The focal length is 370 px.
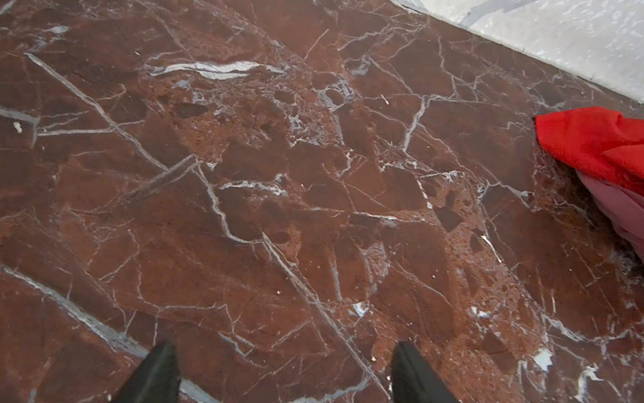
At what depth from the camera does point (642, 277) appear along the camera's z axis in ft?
1.44

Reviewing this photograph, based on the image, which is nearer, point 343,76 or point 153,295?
point 153,295

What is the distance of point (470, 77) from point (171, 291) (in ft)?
1.33

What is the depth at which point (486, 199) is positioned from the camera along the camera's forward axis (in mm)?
392

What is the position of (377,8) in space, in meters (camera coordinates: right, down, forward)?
(0.068, -0.224, 0.440)

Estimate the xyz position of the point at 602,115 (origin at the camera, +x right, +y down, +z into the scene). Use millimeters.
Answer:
(321, -95, 447)

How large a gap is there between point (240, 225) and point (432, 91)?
27.2cm

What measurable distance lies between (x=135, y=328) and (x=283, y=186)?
0.470ft

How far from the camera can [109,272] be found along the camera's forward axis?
0.780 ft

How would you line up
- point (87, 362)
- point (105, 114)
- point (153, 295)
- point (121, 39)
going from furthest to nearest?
point (121, 39) > point (105, 114) > point (153, 295) > point (87, 362)

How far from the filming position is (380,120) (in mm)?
376

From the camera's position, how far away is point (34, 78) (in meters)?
0.26

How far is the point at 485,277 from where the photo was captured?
357 millimetres

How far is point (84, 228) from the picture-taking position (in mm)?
239

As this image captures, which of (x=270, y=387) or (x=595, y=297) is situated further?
(x=595, y=297)

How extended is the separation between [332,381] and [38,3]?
1.200 ft

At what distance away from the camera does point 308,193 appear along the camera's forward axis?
1.035 ft

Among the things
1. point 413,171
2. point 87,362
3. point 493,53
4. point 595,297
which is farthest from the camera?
point 493,53

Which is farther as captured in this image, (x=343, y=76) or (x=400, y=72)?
(x=400, y=72)

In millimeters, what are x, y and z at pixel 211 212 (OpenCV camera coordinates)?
(-85, 7, 278)

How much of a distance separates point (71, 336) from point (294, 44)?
30.0 centimetres

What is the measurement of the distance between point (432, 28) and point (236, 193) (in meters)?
0.34

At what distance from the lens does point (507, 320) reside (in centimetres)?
35.0
